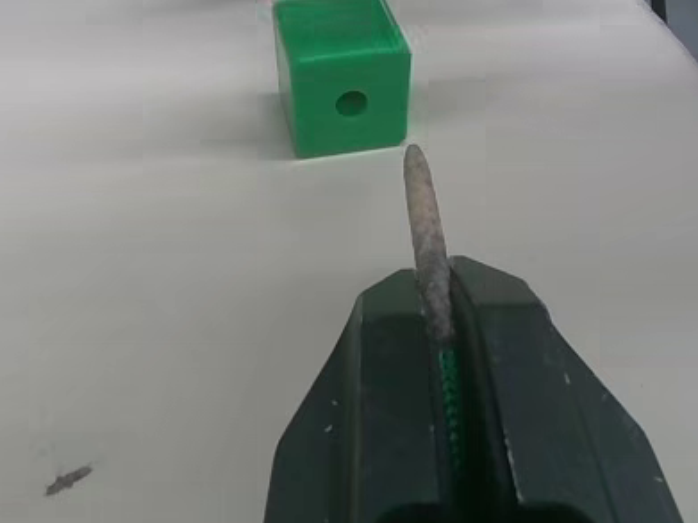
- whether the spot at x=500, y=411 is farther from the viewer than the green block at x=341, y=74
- No.
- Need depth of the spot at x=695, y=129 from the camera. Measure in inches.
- 7.2 in.
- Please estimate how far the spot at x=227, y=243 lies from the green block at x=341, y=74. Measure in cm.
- 4.6 cm.
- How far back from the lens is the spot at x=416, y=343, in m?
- 0.073 m.
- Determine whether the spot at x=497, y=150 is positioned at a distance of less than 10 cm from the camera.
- No.
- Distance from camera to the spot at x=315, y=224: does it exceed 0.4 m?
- No.
